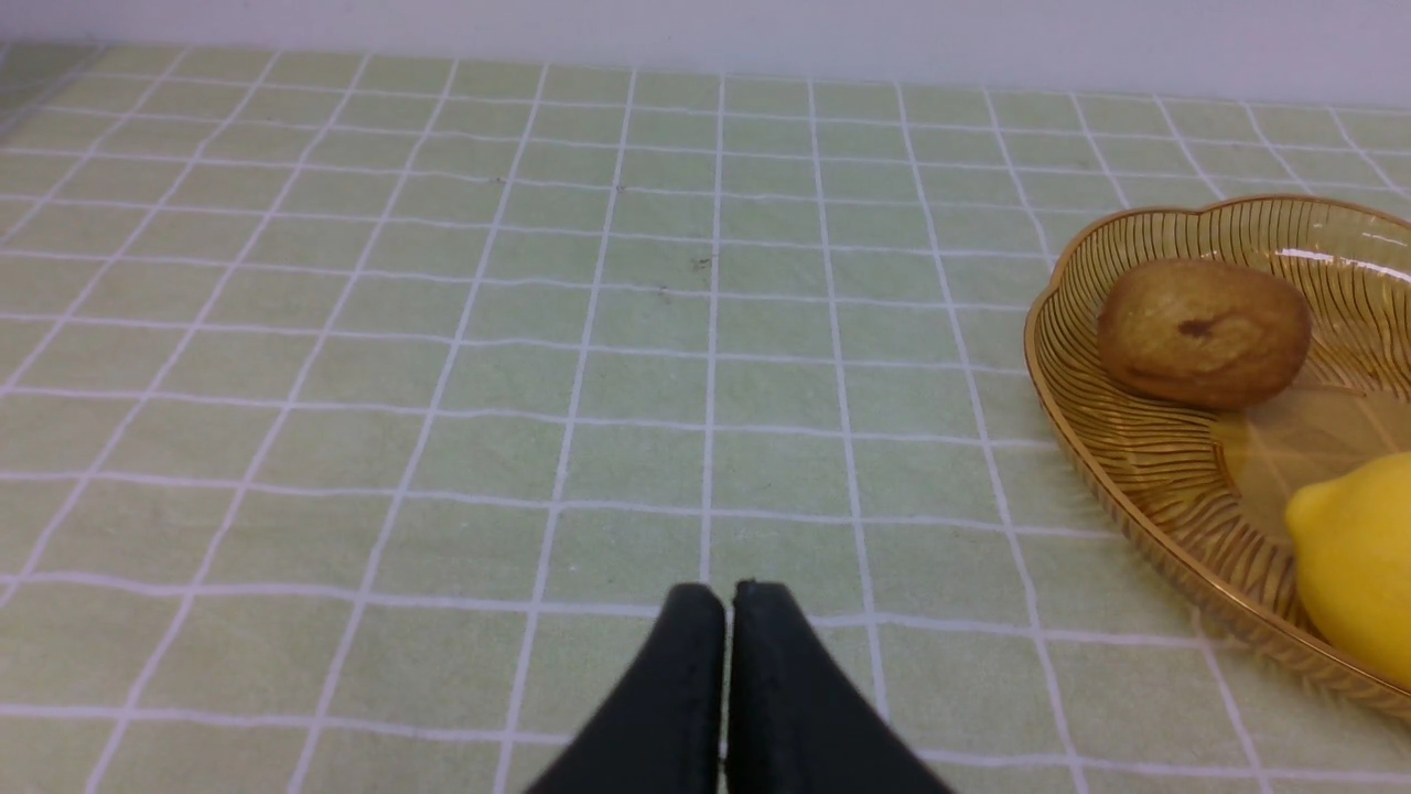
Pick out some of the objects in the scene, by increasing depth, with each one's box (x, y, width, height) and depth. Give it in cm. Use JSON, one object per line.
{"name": "yellow lemon", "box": [1285, 453, 126, 234], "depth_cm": 26.7}
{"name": "amber glass bowl", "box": [1024, 195, 387, 526], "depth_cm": 33.2}
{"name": "brown potato", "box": [1097, 260, 215, 150], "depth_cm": 33.3}

